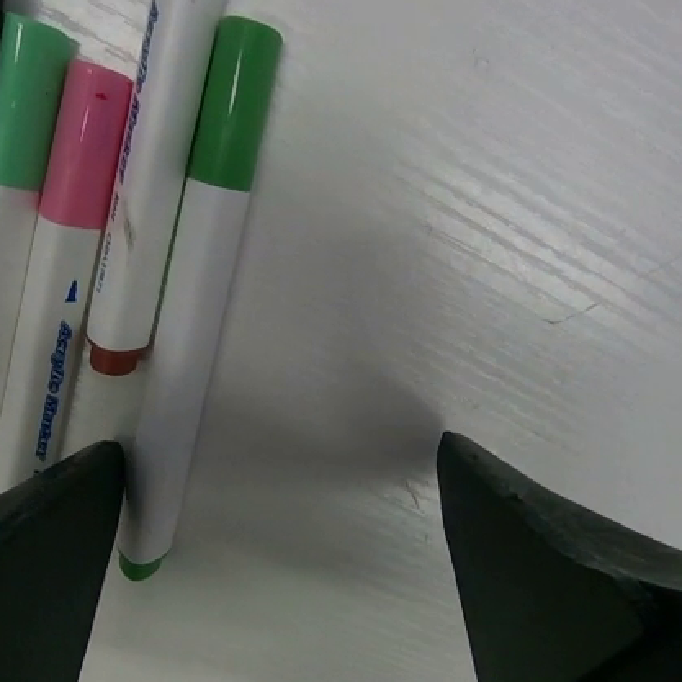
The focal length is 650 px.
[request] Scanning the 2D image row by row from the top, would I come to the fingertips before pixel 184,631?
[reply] Yes.
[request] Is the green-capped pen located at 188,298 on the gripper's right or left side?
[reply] Left, no doubt.
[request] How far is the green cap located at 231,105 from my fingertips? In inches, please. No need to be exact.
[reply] Roughly 3 in.
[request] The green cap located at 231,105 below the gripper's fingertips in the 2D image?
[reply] No.
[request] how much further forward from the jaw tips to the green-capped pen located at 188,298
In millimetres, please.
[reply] Estimated 19 mm.
